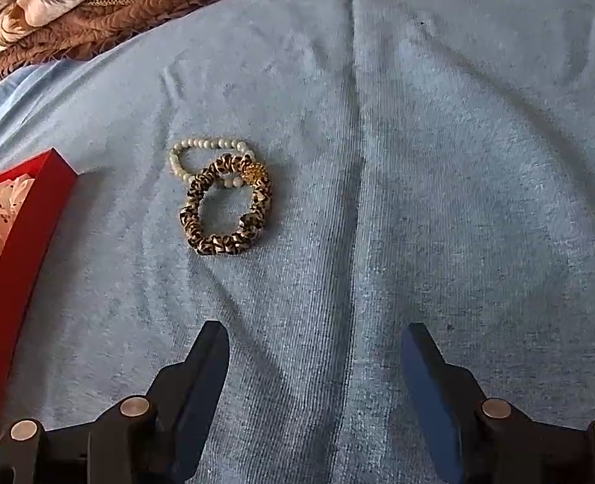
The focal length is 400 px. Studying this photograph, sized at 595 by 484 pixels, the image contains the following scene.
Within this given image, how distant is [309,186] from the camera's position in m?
0.202

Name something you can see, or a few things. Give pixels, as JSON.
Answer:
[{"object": "small white bead bracelet", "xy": [204, 152]}, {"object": "leopard-print bracelet", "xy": [226, 207]}]

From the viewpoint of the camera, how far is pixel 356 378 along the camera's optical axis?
14.1cm

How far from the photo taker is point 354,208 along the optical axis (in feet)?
0.604

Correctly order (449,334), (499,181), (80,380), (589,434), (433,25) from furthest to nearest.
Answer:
(433,25) > (80,380) > (499,181) > (449,334) > (589,434)

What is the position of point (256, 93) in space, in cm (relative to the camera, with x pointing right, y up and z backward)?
(-3.0, 10.5, -26.5)

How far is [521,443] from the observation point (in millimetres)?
62

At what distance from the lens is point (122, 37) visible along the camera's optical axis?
47.1 centimetres

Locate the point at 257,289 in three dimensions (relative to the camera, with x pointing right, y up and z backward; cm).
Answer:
(-1.8, -2.2, -17.9)

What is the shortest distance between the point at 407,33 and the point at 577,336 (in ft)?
0.746

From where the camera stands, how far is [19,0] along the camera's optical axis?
0.416m

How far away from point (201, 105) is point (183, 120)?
17 millimetres

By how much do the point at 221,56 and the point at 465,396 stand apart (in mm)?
327

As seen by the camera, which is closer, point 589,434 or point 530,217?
point 589,434

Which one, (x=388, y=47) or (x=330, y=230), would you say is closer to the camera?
(x=330, y=230)

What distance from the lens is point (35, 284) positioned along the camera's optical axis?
244 mm

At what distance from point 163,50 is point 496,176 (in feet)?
1.214

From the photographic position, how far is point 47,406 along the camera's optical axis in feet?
0.591
